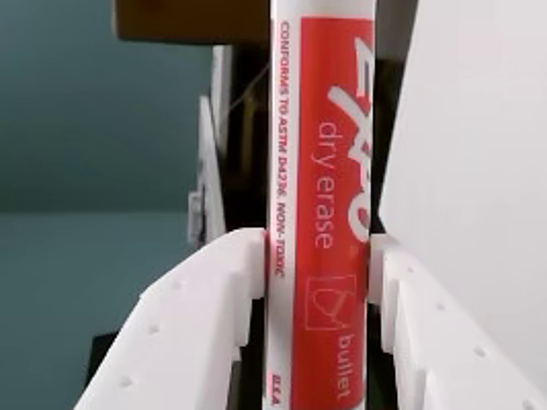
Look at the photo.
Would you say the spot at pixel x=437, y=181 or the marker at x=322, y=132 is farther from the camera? The spot at pixel x=437, y=181.
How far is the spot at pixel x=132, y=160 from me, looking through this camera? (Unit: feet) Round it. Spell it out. Nine feet.
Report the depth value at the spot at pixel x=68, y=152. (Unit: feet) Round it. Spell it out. Eight feet.
